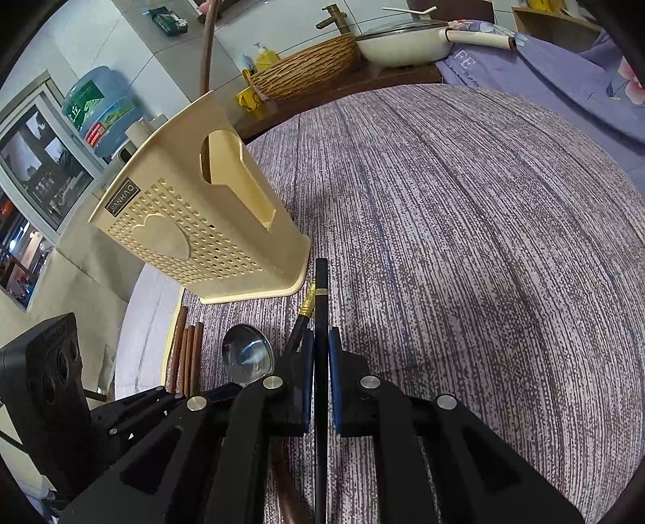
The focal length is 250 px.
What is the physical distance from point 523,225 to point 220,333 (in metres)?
0.269

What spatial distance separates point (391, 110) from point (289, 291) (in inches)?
12.93

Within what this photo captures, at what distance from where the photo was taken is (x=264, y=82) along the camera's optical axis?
0.578m

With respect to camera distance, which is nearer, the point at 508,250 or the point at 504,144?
the point at 508,250

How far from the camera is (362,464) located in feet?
0.350

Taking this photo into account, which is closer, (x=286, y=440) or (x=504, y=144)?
(x=286, y=440)

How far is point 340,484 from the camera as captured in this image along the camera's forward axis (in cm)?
10.3

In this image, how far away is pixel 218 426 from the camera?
0.064 metres

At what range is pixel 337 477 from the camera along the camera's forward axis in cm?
10.7

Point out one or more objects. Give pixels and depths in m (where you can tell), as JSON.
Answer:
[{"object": "woven basket", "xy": [306, 73], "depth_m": 0.528}, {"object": "water bottle", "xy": [101, 109]}, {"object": "striped purple mat", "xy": [483, 262], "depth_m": 0.140}, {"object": "white pot", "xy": [403, 44]}, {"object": "black chopstick", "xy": [321, 306], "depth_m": 0.131}]

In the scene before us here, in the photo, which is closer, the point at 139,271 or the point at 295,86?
the point at 295,86

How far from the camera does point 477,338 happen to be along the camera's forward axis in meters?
0.118

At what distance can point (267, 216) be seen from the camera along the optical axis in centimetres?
18.1

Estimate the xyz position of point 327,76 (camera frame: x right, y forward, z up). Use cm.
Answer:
(1.4, 55.2, 56.2)

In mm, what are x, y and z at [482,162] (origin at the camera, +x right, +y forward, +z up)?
(154, 185, 106)

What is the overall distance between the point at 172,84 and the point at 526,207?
3.401 feet

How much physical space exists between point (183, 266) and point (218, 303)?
0.204 ft

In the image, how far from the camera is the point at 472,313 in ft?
0.419
